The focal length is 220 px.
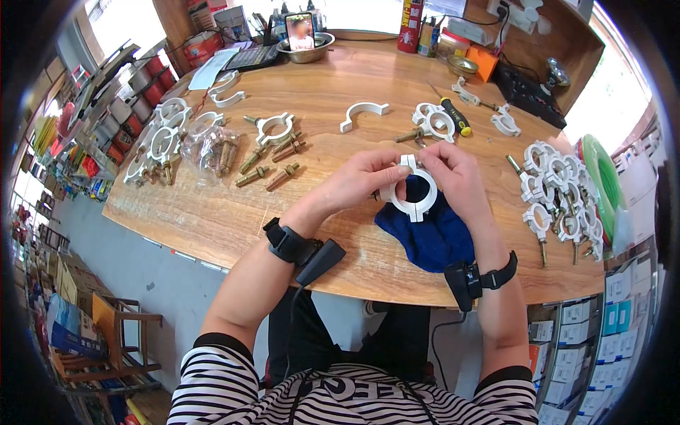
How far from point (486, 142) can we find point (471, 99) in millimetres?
159

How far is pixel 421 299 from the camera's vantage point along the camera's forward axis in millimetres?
273

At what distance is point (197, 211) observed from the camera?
13.30 inches

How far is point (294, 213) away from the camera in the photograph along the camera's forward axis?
0.802ft

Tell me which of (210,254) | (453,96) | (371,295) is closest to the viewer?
(371,295)

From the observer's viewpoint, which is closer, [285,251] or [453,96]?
[285,251]

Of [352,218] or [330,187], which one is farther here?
[352,218]

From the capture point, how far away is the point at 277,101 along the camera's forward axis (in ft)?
1.451

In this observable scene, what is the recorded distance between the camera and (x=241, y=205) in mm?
339

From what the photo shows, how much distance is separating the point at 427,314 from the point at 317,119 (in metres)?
0.563

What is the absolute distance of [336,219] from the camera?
0.323 metres

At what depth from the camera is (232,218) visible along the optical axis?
0.330 meters

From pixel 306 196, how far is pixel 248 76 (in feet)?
1.721

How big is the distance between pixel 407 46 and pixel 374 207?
59.3cm

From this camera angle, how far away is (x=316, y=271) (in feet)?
0.876

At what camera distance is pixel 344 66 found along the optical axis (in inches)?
20.05

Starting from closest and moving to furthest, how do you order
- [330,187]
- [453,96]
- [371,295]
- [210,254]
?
1. [330,187]
2. [371,295]
3. [210,254]
4. [453,96]

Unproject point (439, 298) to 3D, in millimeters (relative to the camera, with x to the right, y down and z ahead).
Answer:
(138, 119, 270)

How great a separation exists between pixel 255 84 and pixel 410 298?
60.9cm

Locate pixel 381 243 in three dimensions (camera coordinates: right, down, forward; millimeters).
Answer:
(57, 42, 307)

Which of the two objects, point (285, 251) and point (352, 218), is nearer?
point (285, 251)

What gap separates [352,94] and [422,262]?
381 mm

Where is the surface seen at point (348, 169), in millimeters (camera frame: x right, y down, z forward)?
(8, -49, 235)
